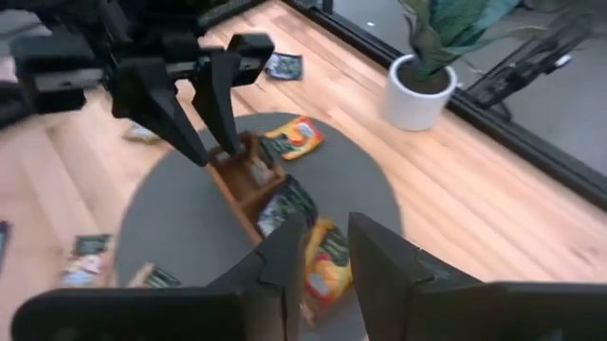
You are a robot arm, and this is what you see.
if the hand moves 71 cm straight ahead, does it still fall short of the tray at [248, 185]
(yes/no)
No.
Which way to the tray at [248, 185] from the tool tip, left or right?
left
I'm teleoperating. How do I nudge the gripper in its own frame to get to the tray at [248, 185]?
Left 8.4 cm, down 11.2 cm and forward 30.1 cm.
